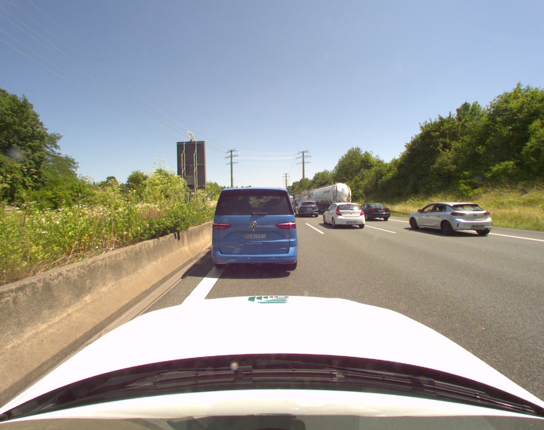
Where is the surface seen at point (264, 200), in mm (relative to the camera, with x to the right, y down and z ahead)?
(-178, -301, 5274)

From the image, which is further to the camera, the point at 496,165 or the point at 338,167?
the point at 338,167

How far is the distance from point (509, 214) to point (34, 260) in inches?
900

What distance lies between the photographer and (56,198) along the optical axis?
93.2 ft

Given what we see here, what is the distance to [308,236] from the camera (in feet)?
36.6

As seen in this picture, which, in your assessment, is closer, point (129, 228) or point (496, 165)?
point (129, 228)

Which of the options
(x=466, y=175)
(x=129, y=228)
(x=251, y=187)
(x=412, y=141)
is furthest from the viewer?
(x=412, y=141)

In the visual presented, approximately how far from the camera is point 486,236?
10.7 m

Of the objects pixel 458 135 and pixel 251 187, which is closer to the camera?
pixel 251 187

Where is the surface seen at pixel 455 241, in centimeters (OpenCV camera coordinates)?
(666, 93, 946)

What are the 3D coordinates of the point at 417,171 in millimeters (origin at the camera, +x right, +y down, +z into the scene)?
(20446, -6108, 35795)

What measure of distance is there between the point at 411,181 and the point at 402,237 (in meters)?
28.8

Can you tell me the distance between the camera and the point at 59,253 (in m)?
3.55

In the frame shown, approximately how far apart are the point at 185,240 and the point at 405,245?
715 centimetres

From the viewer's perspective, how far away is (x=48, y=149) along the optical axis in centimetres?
5451

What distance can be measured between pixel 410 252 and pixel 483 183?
78.6ft

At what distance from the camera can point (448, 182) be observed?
29542 millimetres

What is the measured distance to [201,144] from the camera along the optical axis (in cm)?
1090

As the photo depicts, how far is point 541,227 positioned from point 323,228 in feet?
34.0

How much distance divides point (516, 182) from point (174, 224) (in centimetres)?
2786

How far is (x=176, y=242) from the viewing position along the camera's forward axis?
6.23 meters

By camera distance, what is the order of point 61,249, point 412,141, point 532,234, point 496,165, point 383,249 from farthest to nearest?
point 412,141 > point 496,165 > point 532,234 > point 383,249 > point 61,249

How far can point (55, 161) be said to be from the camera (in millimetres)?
53893
